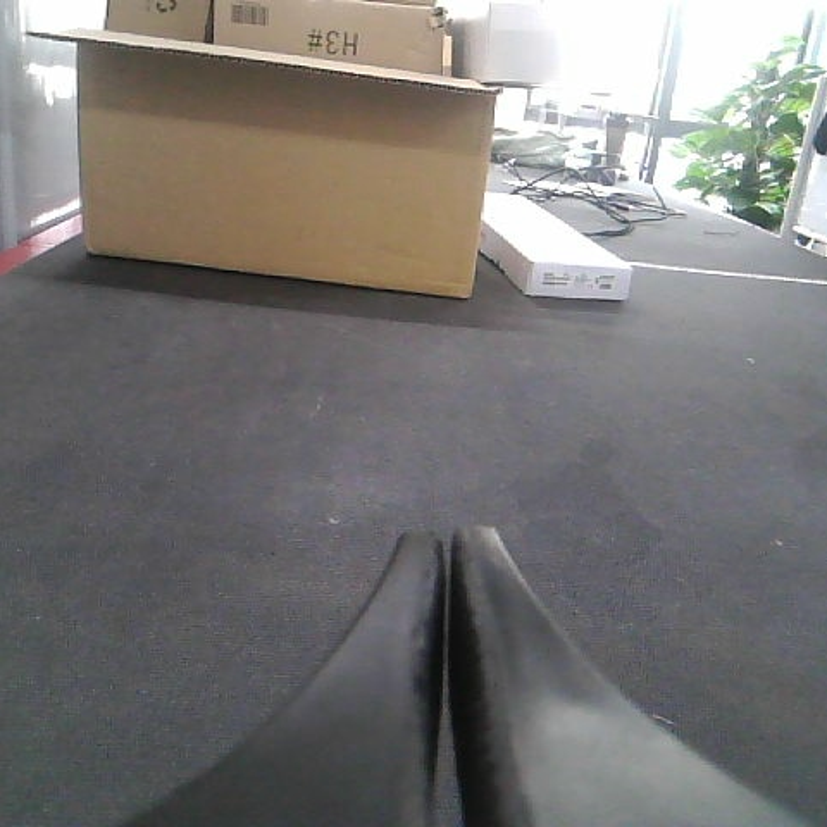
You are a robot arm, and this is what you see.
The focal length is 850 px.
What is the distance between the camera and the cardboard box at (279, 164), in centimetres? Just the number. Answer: 94.1
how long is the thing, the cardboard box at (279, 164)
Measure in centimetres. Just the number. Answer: 44.3
